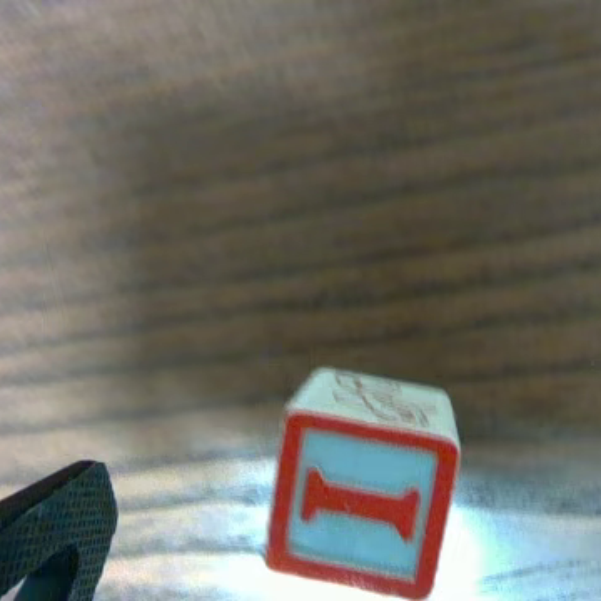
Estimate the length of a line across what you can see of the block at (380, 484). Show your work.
Real size: about 2.8 cm
Edge pixels: (279, 466), (450, 497)
Size in pixels = sqrt((450 - 279)^2 + (497 - 466)^2) = 174 px
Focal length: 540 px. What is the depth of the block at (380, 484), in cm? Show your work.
Distance = focal length * real size / size in pixels = 540 * 2.8 / 174 = 8.7 cm
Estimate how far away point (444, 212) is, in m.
0.114
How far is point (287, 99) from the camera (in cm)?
11.5
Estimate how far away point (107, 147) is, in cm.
12.0
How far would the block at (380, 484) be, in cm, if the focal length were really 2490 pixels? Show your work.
Distance = focal length * real size / size in pixels = 2490 * 2.8 / 174 = 40.1 cm
